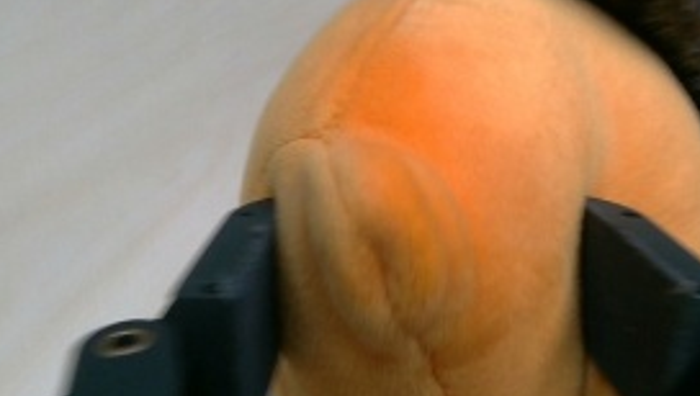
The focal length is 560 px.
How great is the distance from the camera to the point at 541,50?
0.300ft

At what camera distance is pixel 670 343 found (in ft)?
0.223

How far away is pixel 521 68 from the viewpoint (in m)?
0.089

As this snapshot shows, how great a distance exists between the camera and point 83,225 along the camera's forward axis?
200 mm

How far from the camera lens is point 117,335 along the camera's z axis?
0.222 ft

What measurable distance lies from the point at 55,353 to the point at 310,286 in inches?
4.54

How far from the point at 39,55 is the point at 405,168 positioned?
0.829 ft

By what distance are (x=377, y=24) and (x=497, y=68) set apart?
22 millimetres

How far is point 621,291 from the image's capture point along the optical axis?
7.9 centimetres

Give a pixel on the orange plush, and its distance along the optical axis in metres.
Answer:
(454, 150), 0.084 metres

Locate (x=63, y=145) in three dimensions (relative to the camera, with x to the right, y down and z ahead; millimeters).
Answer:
(-114, -21, 229)

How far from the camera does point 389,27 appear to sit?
9.3 centimetres

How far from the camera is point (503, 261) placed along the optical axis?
83 mm

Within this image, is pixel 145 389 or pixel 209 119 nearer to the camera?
pixel 145 389

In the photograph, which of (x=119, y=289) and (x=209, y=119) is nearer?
(x=119, y=289)

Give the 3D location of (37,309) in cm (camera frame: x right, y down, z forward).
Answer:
(-9.5, 3.4, 17.5)

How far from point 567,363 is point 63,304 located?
0.153 meters

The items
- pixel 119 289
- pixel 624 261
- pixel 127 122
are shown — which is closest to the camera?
pixel 624 261
